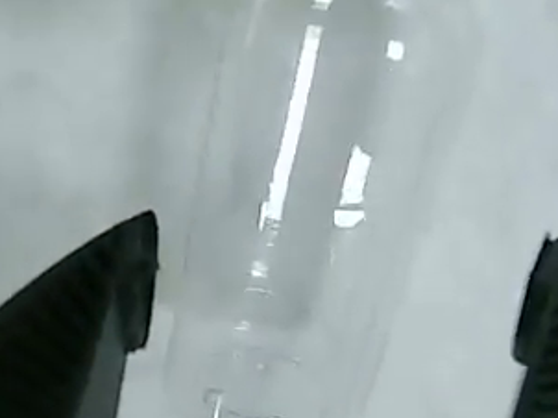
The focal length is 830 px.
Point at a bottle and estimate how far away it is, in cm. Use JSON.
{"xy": [346, 74], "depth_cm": 16.4}
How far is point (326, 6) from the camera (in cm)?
15.8
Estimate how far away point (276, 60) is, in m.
0.163
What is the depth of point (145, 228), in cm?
13.1
